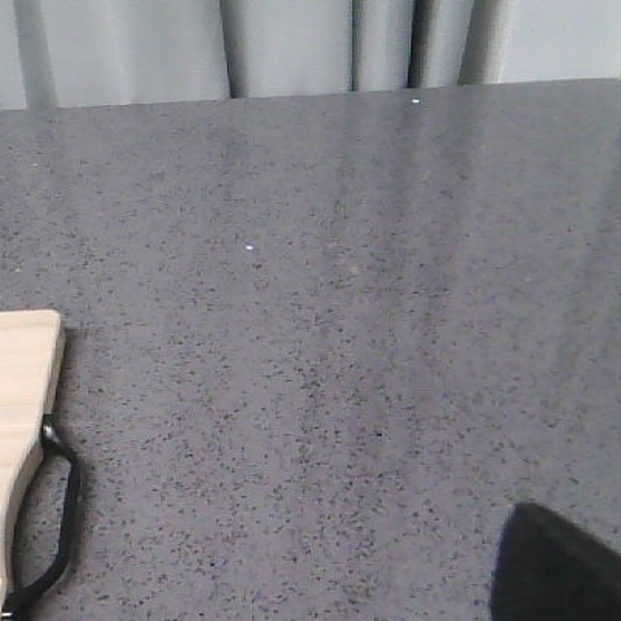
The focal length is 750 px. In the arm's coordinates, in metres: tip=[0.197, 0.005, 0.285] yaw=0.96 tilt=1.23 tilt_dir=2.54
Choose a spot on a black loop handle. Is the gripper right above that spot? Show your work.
Black loop handle: pixel (19, 603)
Spot straight below the gripper: below the image
Gap right in the image ~ -0.085 m
Gap up in the image ~ 0.097 m
Image right, in the arm's axes = (cos(yaw), sin(yaw)) = (cos(0.96), sin(0.96)) = (0.574, 0.819)
Image up, in the arm's axes = (-sin(yaw), cos(yaw)) = (-0.819, 0.574)
Move = gap right * image right + gap up * image up = -0.085 * (0.574, 0.819) + 0.097 * (-0.819, 0.574) = (-0.128, -0.014) m
New position = tip + move = (0.197, 0.005) + (-0.128, -0.014) = (0.069, -0.009) m
Length of the move = sqrt((-0.128)**2 + (-0.014)**2) = 0.129 m
Lined up (within 0.02 m)? 0.129 >= 0.02, so no
